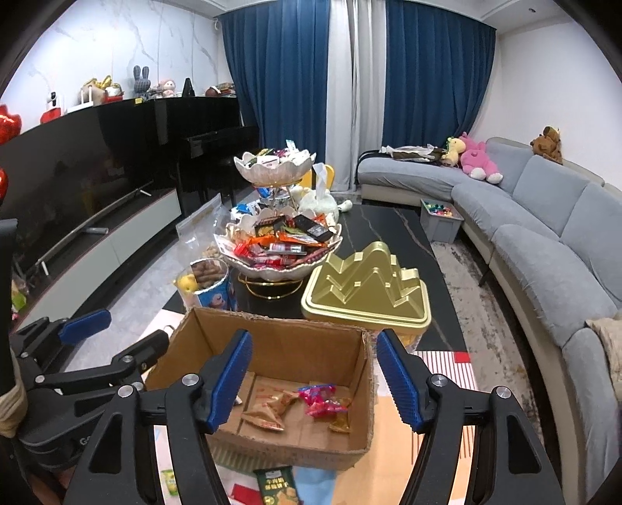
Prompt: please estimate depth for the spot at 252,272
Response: 0.448 metres

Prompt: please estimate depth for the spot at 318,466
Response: 0.212 metres

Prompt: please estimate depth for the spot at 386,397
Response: 0.334 metres

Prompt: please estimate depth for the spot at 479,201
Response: 1.147 metres

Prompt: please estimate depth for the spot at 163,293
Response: 1.135 metres

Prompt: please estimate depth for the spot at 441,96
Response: 1.748 metres

